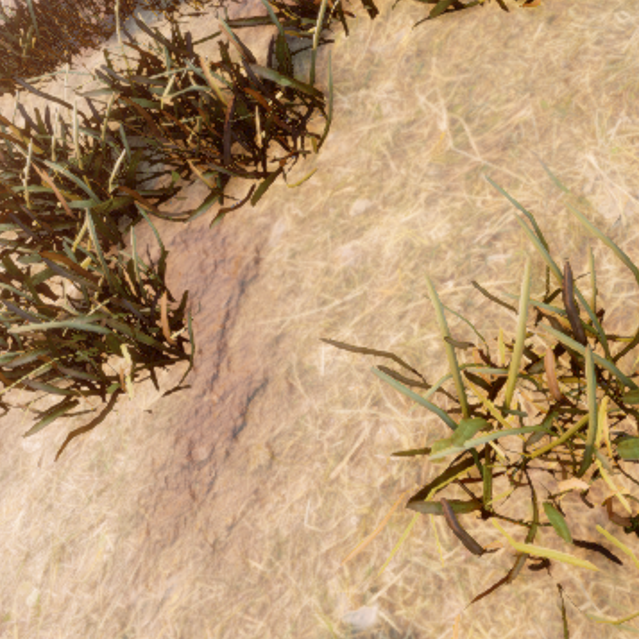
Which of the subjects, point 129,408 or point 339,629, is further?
point 129,408

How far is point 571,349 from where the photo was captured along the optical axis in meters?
2.98

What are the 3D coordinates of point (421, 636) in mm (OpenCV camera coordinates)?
(605, 1759, 3408)

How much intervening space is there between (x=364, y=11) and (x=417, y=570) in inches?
205

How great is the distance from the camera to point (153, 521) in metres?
4.73

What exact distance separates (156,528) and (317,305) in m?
2.00

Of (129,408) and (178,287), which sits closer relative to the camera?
(129,408)

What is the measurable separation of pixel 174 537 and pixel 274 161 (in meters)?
3.35

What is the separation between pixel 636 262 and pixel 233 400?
3208 mm

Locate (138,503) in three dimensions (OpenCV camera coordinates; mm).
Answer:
(-1316, 1362, 4875)

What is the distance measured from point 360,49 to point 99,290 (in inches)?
132

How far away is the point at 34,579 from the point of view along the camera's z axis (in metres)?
5.01

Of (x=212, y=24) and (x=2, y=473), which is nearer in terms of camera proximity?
(x=2, y=473)

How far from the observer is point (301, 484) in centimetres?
422

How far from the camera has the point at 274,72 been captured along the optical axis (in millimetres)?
5165

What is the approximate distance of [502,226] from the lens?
4.09 metres

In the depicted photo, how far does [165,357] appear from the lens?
5.28m

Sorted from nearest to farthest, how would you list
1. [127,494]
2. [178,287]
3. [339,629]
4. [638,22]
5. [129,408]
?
[339,629] → [638,22] → [127,494] → [129,408] → [178,287]

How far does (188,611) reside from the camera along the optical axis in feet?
13.9

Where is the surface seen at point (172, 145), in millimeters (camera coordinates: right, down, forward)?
(-1476, -1825, 6092)

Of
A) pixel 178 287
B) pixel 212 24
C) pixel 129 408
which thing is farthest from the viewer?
pixel 212 24

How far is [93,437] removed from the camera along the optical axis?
5.45 meters

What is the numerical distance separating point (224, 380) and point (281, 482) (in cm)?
107
